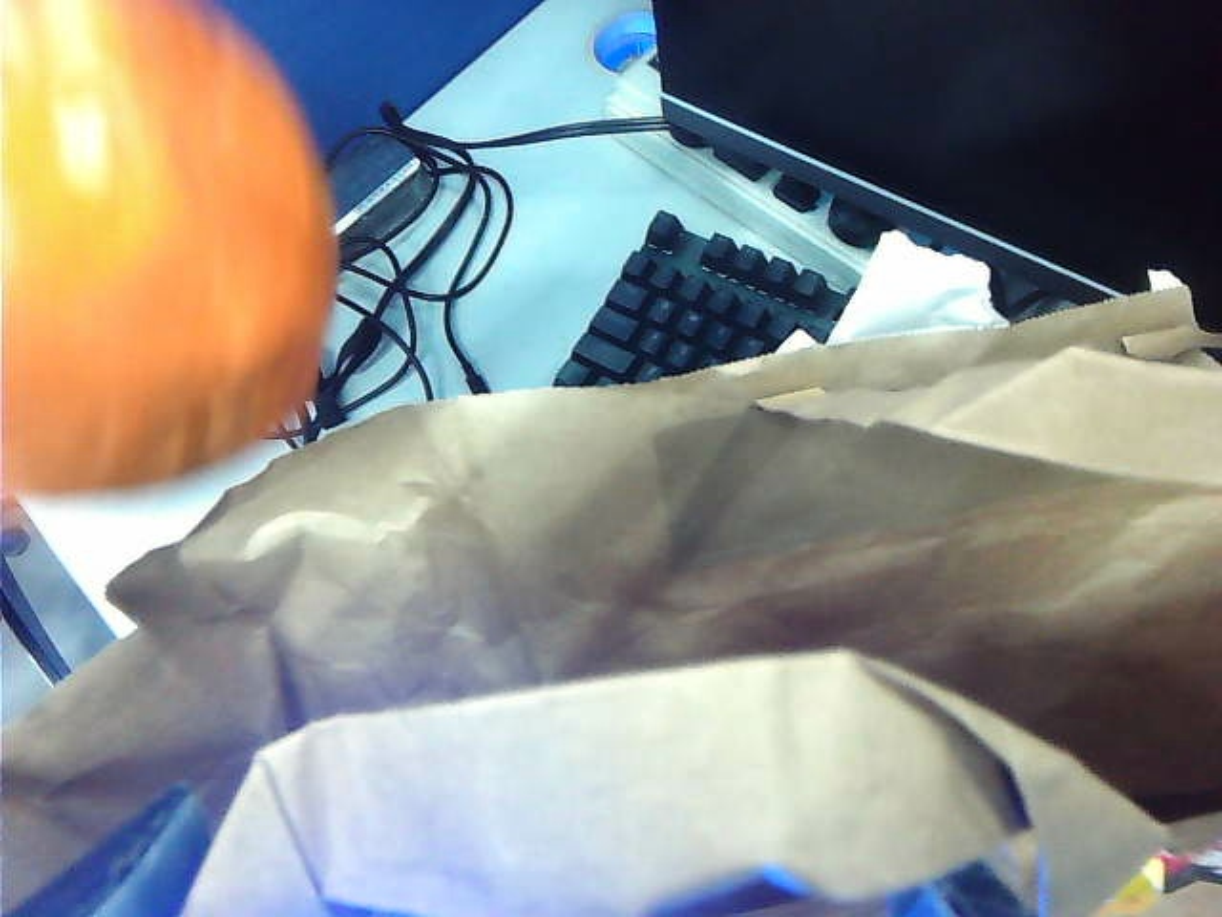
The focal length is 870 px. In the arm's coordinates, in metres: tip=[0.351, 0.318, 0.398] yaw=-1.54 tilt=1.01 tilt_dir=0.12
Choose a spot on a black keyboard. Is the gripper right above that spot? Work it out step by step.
Black keyboard: pixel (694, 300)
Going straight down, the gripper lands at: (540, 793)
Offset right in the picture ≈ -0.001 m
Offset up in the picture ≈ 0.294 m
Picture right, in the arm's axes = (cos(yaw), sin(yaw)) = (cos(-1.54), sin(-1.54)) = (0.031, -1.000)
Picture up, in the arm's axes = (-sin(yaw), cos(yaw)) = (1.000, 0.031)
Move = offset right · picture right + offset up · picture up = -0.001 · (0.031, -1.000) + 0.294 · (1.000, 0.031) = (0.294, 0.010) m
Goal = tip + move = (0.351, 0.318) + (0.294, 0.010) = (0.645, 0.328) m
Distance to move = √(0.294² + 0.010²) = 0.294 m
Lined up (within 0.02 m)? 0.294 ≥ 0.02, so no
